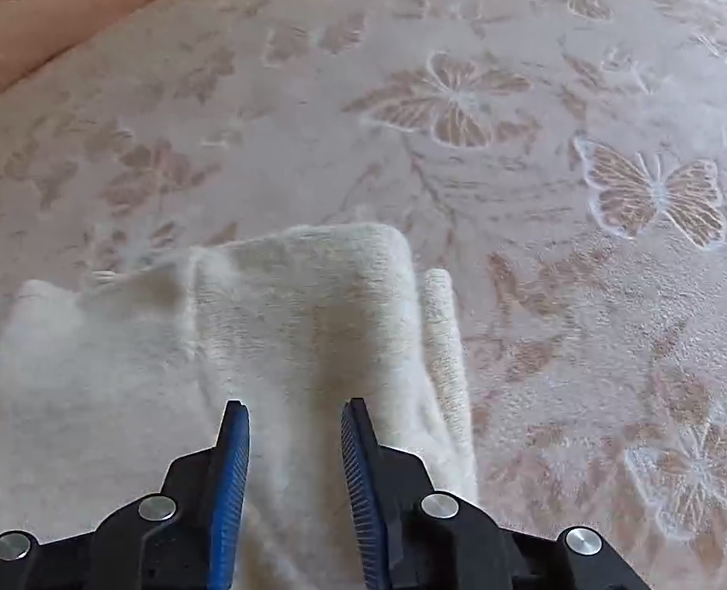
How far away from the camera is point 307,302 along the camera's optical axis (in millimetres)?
198

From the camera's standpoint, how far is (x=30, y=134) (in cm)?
54.8

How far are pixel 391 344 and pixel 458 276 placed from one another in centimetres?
9.7

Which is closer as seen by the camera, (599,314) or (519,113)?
(599,314)

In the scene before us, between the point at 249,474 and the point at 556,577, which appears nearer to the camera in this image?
the point at 556,577

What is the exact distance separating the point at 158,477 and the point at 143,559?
110mm

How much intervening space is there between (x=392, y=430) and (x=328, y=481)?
0.03m

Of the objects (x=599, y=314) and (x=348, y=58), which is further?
(x=348, y=58)

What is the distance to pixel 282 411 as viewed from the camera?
17.5cm

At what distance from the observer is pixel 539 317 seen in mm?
236

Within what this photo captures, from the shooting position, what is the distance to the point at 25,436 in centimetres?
17.8

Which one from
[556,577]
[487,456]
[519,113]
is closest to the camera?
[556,577]

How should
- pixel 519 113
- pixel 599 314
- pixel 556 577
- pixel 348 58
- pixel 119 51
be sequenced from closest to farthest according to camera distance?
pixel 556 577, pixel 599 314, pixel 519 113, pixel 348 58, pixel 119 51

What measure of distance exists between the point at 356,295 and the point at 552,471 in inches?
4.61

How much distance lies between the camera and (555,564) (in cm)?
7.1

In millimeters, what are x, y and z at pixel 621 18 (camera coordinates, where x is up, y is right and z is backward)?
(281, 278, -387)

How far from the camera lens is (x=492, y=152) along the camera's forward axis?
309 millimetres

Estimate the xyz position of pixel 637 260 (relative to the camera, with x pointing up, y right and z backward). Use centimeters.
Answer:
(2.0, 15.6, -24.1)

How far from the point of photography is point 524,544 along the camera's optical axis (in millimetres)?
78

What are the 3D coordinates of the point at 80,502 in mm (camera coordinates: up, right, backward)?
(-85, -111, -157)

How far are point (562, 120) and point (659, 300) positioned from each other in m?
0.16

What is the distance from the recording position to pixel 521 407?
213mm

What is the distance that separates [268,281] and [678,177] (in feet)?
0.89
